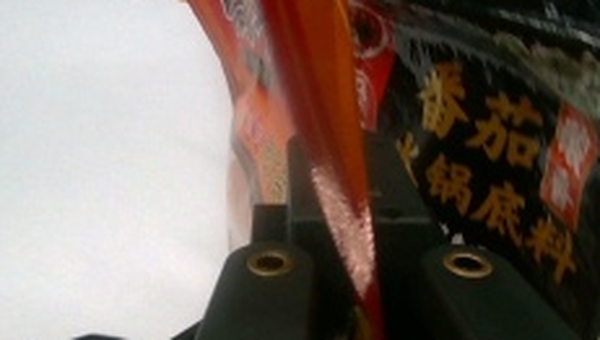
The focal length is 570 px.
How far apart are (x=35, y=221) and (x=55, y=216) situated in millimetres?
13

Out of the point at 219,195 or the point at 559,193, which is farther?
the point at 219,195

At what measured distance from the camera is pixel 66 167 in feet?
1.350

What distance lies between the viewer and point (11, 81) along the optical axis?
502 millimetres

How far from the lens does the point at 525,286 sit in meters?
0.070

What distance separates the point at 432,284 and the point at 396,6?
0.422ft

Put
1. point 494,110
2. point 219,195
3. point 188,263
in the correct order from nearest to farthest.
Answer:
1. point 494,110
2. point 188,263
3. point 219,195

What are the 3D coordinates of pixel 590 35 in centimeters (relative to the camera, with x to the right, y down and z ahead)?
(6.6, -3.1, 12.9)

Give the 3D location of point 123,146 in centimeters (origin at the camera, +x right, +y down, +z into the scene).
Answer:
(-13.5, -1.8, 42.7)

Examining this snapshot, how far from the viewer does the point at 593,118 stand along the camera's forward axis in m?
0.138

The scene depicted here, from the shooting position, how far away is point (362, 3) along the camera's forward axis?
19.7cm

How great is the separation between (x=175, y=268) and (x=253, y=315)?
0.936 ft

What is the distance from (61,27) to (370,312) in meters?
0.592

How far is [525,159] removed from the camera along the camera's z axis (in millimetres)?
164

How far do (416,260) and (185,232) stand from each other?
0.970ft

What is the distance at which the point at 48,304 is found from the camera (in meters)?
0.321

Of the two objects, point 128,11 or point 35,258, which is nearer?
point 35,258

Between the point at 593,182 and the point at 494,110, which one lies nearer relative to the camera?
the point at 593,182

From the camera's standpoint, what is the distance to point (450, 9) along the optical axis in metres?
0.159

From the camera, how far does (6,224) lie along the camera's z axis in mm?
370

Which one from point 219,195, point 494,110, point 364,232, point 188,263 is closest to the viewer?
point 364,232

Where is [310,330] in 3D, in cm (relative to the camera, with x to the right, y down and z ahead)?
(0.1, 1.7, 6.2)

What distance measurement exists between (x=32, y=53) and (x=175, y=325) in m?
0.364
